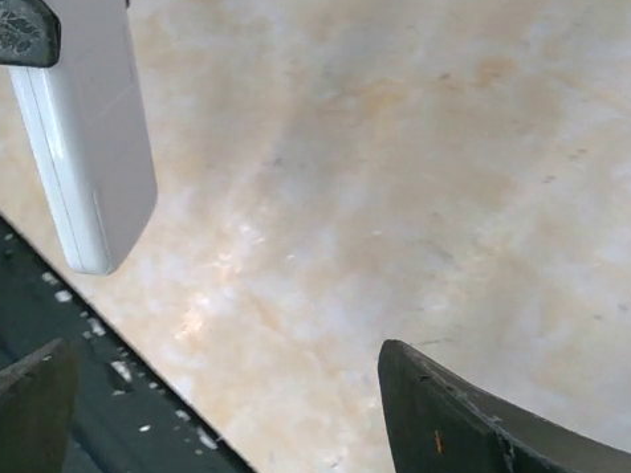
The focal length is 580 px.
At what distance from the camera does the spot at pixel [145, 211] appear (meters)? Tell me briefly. Along the camera's viewing axis, the spot at pixel [145, 211] is 0.190 m out.
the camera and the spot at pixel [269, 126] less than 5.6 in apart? no
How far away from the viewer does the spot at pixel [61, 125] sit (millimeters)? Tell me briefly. The depth of the spot at pixel [61, 125] is 145 mm.
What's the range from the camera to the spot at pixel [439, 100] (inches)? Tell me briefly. Looking through the camera, the spot at pixel [439, 100] is about 10.0 in away.
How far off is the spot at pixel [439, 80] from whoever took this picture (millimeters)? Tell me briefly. The spot at pixel [439, 80] sits 256 mm from the camera.
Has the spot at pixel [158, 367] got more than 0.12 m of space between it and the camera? yes
